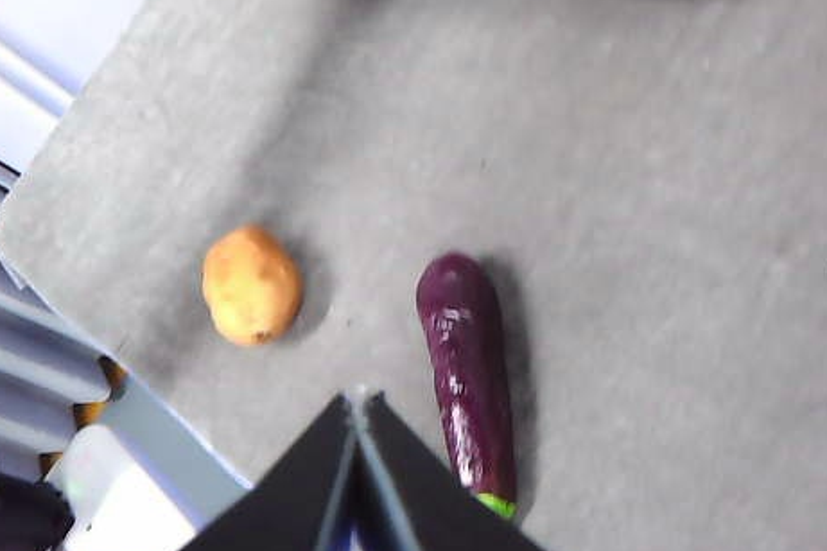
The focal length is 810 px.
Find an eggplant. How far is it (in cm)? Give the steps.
Pixel: (467, 376)
Opposite edges: (436, 395), (508, 379)
Apparent size = √((508 - 436)² + (395 - 379)²) = 74 px
True size ≈ 4.0 cm
Distance = focal length × true size / apparent size = 810 × 4.0 / 74 = 43.8 cm
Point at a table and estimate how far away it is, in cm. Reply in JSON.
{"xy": [673, 223], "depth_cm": 43.0}
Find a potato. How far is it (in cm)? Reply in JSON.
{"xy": [252, 284], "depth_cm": 52.3}
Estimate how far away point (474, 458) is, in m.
0.41
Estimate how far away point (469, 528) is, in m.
0.09
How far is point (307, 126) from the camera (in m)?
0.64
